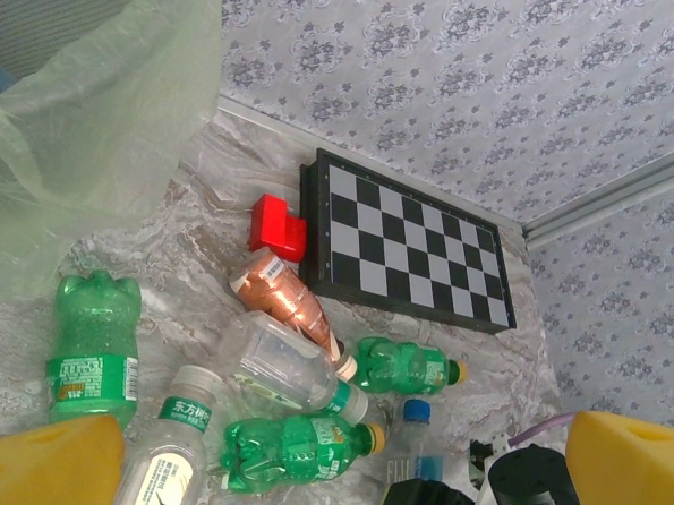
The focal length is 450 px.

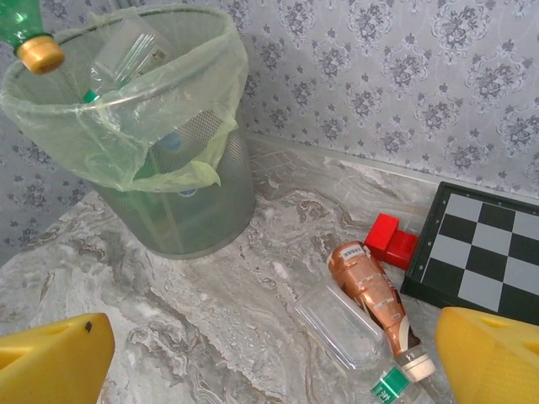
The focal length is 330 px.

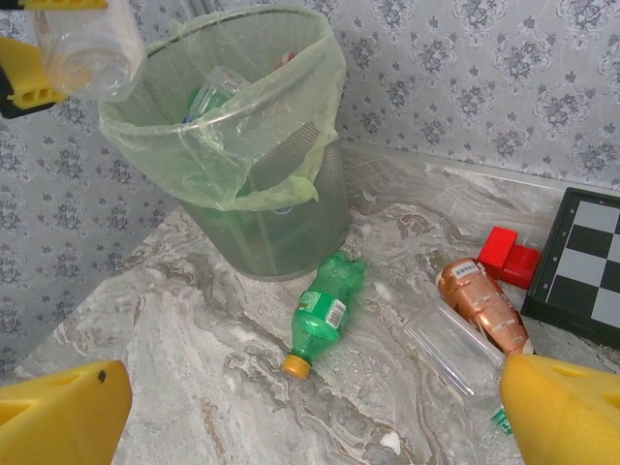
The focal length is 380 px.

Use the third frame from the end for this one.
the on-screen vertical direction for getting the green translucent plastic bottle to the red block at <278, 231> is up
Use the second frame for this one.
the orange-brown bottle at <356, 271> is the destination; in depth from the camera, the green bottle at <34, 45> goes farther
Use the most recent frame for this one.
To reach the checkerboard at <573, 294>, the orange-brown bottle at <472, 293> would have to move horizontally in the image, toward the right.
